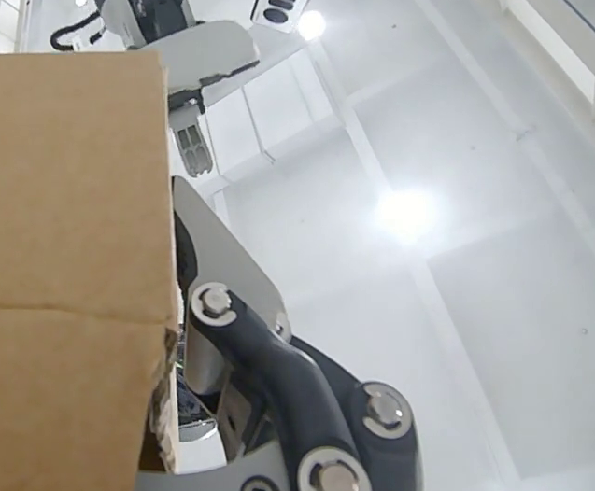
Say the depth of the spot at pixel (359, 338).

579 centimeters

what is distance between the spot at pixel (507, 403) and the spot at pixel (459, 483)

95 centimeters

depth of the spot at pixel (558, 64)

538 centimeters

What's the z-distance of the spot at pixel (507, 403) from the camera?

532 centimeters

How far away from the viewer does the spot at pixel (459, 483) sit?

536 centimeters

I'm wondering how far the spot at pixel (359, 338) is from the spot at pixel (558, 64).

368 centimeters

